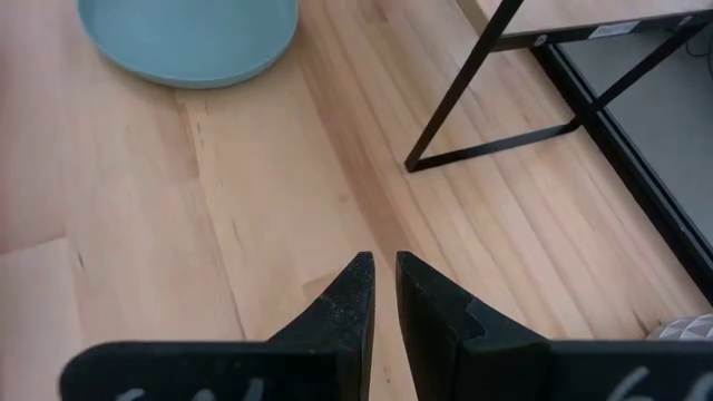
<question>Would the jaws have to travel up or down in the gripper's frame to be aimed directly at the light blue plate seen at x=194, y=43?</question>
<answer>up</answer>
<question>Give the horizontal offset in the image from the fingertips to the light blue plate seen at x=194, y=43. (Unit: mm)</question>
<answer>155 mm left</answer>
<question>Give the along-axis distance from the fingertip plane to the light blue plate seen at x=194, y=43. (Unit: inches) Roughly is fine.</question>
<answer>approx. 10 in</answer>
